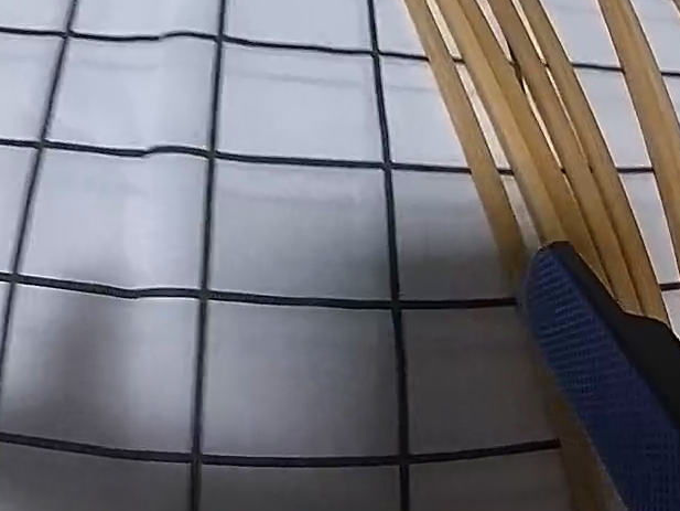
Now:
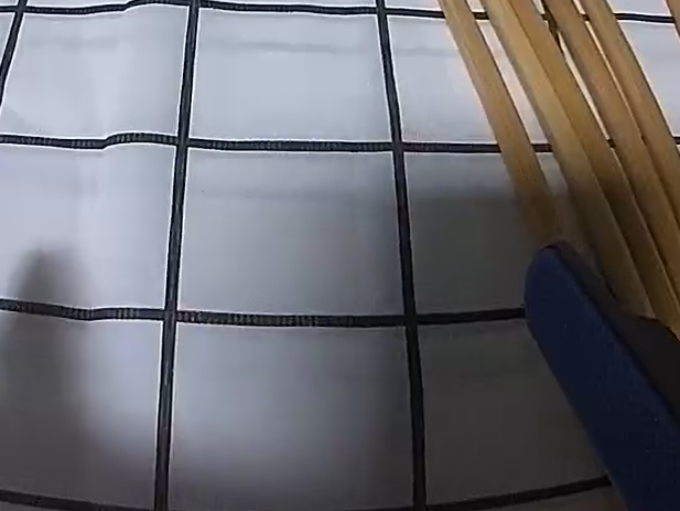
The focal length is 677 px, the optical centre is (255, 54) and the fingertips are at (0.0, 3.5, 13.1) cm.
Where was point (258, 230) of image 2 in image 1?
[276, 227]
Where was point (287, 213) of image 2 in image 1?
[298, 215]
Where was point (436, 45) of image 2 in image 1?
[421, 84]
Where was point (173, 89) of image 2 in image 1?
[203, 111]
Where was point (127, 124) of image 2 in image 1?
[165, 138]
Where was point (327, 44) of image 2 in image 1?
[330, 79]
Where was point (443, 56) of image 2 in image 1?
[426, 93]
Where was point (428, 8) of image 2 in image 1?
[414, 52]
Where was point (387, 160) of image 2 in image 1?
[379, 176]
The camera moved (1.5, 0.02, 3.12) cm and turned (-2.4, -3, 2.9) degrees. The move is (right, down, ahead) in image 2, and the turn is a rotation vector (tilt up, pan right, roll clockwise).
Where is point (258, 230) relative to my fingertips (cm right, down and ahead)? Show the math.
Same point in image 1: (276, 227)
Lens distortion: small
With the camera's turn undone = (276, 227) rotated by (2.4, 3, -2.9) degrees = (319, 195)
Parallax in x = 319 - 258 = 61 px
Pixels from centre = 319 - 255 = 64 px
Depth = (focal length × move right - pixels from centre × move ahead) / parallax = (677 × 1.5 - 64 × 3.12) / 61 = (1015.5 - 199.68) / 61 = 815.82 / 61 = 13.4 cm
Right of the camera = (x - centre x) × depth / focal length = (258 - 255) × 13.4 / 677 = 0.1 cm
Down from the camera = (y - centre y) × depth / focal length = (230 - 54) × 13.4 / 677 = 3.5 cm
From the fingertips = (right, down, depth) - fingertips = (0.1, 3.5, 13.4) - (0.0, 3.5, 13.1) = (0.1, 0.0, 0.3) cm
Between the fingers? yes
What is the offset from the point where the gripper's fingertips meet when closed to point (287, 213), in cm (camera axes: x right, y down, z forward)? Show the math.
Same point in image 1: (298, 215)
Lens distortion: small
With the camera's turn undone = (298, 215) rotated by (2.4, 3, -2.9) degrees = (341, 183)
Parallax in x = 341 - 287 = 54 px
Pixels from centre = 341 - 255 = 86 px
Depth = (focal length × move right - pixels from centre × move ahead) / parallax = (677 × 1.5 - 86 × 3.12) / 54 = (1015.5 - 268.32) / 54 = 747.18 / 54 = 13.8 cm
Right of the camera = (x - centre x) × depth / focal length = (287 - 255) × 13.8 / 677 = 0.7 cm
Down from the camera = (y - centre y) × depth / focal length = (213 - 54) × 13.8 / 677 = 3.2 cm
From the fingertips = (right, down, depth) - fingertips = (0.7, 3.2, 13.8) - (0.0, 3.5, 13.1) = (0.7, -0.3, 0.7) cm
Between the fingers? maybe
